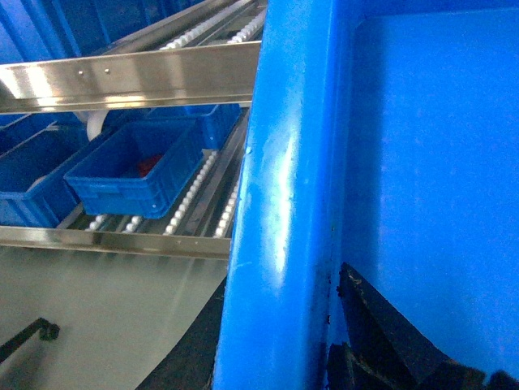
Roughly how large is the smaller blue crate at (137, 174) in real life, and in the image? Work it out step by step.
Actual size ~ 47.3 cm
Endpoints: (91, 213), (195, 128)
Size in the image = sqrt((195 - 91)**2 + (213 - 128)**2) = 134 px
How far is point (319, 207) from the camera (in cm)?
7.0
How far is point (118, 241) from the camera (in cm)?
103.1
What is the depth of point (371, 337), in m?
0.076
